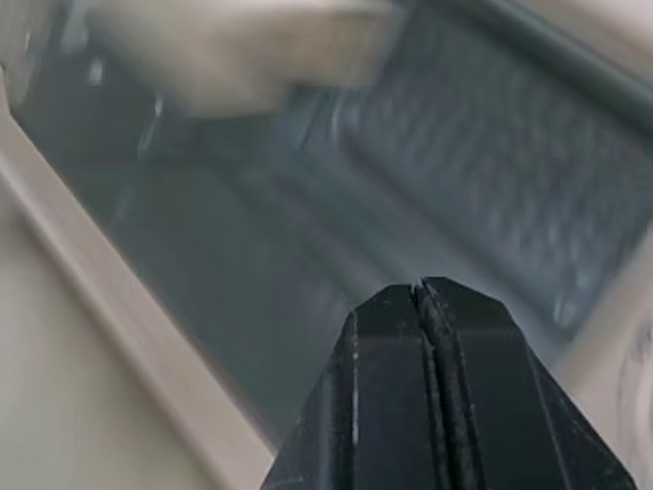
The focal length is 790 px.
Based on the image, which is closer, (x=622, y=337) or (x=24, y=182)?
(x=622, y=337)

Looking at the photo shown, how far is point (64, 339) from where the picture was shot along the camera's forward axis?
12.32 inches

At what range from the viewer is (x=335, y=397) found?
0.07 metres

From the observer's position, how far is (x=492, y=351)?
0.07m

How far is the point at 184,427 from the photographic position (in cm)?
25.8

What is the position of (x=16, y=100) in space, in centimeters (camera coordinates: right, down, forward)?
(-12.1, -5.7, 31.7)

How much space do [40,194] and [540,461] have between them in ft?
0.92

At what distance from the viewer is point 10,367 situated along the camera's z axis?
291 mm

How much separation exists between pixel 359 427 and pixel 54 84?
0.28m

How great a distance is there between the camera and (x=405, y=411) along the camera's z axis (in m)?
0.07

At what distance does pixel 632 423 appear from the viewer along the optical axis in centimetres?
16.5

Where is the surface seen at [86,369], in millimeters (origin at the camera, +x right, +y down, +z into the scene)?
(-90, 47, 302)

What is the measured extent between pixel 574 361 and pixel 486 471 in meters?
0.12

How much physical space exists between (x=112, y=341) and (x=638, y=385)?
8.58 inches

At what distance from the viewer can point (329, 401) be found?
0.07 meters

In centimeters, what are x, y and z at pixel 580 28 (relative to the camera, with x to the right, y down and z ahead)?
(5.7, -4.8, 17.1)

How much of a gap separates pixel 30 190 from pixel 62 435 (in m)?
0.10

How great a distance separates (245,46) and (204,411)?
11.9 cm

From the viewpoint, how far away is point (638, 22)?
15.7 centimetres
